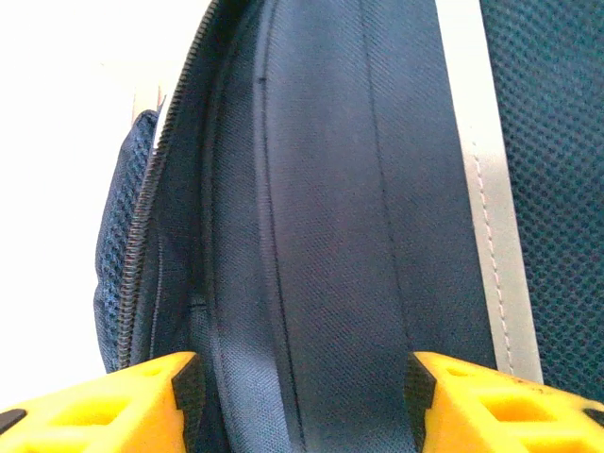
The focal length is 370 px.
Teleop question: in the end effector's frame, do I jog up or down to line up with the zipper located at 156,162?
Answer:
In the gripper's frame, the vertical direction toward the zipper located at 156,162 is up.
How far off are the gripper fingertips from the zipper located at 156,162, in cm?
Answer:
The zipper located at 156,162 is located 6.7 cm from the end effector's fingertips.
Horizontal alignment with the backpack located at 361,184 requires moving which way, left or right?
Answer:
To bring the tool in line with the backpack located at 361,184, nudge it right.
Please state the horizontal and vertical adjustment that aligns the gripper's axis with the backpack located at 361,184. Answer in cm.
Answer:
In the gripper frame, pointing the fingers straight at the backpack located at 361,184 calls for a shift of 1.6 cm to the right and 4.0 cm up.
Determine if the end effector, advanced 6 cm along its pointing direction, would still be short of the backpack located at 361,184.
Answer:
No.
